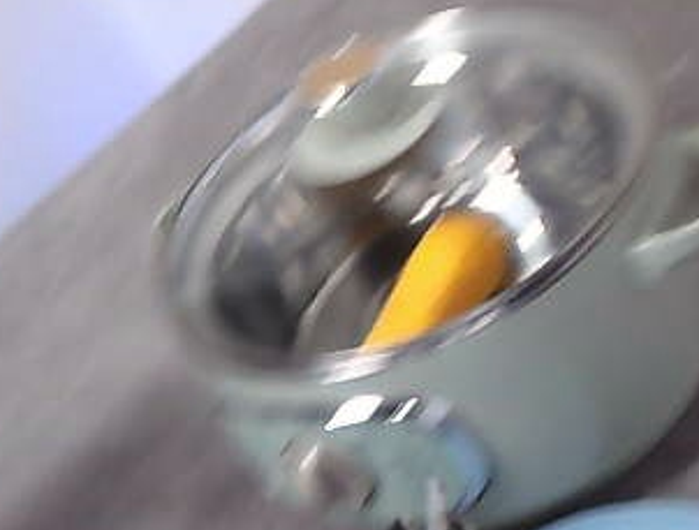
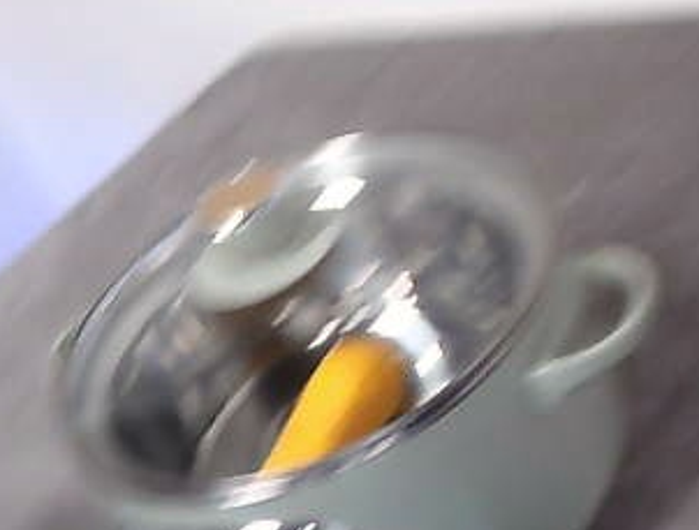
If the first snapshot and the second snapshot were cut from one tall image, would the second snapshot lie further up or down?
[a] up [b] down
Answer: a
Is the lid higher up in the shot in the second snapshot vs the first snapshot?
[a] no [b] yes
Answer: a
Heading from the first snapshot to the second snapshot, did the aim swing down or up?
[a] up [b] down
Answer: a
